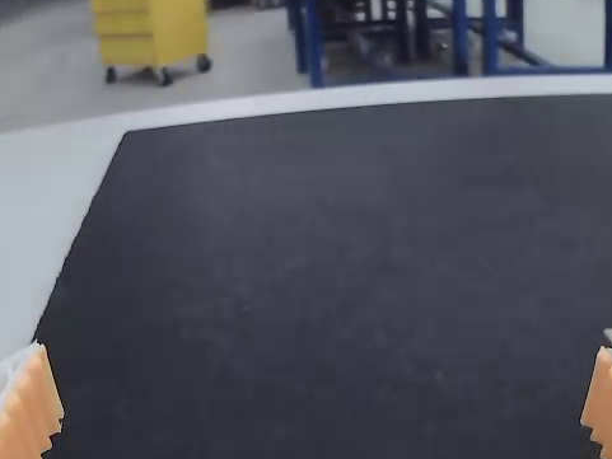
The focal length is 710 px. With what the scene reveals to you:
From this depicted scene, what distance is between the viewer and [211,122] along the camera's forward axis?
0.945 m

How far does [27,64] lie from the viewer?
5857 mm

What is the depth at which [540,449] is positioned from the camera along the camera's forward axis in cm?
35.3

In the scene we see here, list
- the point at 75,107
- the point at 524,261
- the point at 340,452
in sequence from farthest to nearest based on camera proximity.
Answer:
1. the point at 75,107
2. the point at 524,261
3. the point at 340,452

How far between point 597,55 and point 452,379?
15.294 feet

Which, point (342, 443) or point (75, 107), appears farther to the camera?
point (75, 107)

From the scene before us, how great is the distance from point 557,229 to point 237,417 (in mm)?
340

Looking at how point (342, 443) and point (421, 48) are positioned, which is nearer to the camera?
point (342, 443)

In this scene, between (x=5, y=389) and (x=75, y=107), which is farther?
(x=75, y=107)

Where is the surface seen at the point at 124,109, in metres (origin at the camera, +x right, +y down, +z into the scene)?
(-1.083, -0.714, 4.000)

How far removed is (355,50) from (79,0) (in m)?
5.203

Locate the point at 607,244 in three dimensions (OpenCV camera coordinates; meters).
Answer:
(0.258, 0.012, 0.555)

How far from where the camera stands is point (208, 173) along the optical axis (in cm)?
76.6

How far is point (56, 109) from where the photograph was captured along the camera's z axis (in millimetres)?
4173

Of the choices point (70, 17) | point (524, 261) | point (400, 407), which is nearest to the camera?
point (400, 407)

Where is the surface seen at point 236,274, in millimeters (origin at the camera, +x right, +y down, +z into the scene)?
(-56, 35, 560)

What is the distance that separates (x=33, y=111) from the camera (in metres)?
4.251

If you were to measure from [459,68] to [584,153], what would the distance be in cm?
273.7

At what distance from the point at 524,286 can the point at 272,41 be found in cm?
520.1

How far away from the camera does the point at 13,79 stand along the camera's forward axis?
5.355m

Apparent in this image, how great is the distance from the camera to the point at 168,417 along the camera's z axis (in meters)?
0.404

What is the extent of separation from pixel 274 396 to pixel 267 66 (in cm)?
438.8

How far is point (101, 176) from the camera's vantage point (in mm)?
795
